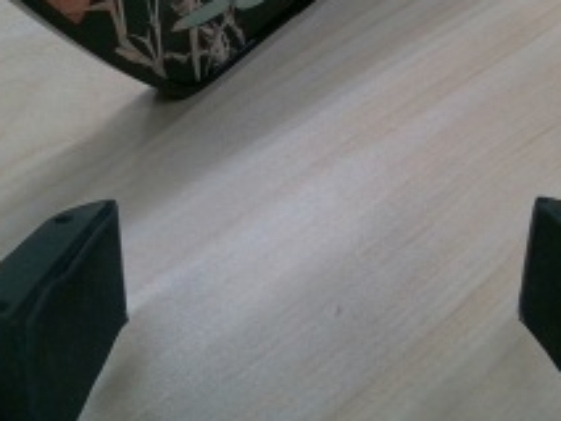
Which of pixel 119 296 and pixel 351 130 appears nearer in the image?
pixel 119 296

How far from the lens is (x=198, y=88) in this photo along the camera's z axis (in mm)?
149

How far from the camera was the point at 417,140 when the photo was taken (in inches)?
6.03

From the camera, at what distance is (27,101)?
14.1 cm

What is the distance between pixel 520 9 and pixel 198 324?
146 millimetres

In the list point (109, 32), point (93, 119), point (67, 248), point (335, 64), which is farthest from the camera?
point (335, 64)

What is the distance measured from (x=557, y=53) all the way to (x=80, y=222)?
6.16 inches

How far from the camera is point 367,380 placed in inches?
4.77

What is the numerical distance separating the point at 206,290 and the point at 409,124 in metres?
0.072

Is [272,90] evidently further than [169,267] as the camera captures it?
Yes

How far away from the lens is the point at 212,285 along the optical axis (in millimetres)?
126

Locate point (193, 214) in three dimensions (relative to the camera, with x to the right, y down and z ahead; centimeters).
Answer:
(-2.0, 0.1, 13.4)

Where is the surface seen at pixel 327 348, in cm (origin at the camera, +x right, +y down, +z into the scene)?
(1.0, 3.0, 12.3)

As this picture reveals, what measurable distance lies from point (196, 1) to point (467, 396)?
10.5 cm

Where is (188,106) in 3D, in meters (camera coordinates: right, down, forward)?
(-0.024, -0.027, 0.148)

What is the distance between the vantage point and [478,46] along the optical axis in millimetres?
174

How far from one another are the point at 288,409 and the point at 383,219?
5.1 centimetres

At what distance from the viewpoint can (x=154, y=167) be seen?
0.138 metres

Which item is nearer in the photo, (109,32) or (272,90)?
(109,32)

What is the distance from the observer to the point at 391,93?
6.30 inches

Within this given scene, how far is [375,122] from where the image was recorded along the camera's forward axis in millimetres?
154

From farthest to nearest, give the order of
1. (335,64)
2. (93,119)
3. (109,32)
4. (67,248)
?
(335,64) > (93,119) > (109,32) > (67,248)

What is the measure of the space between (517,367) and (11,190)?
0.395 feet
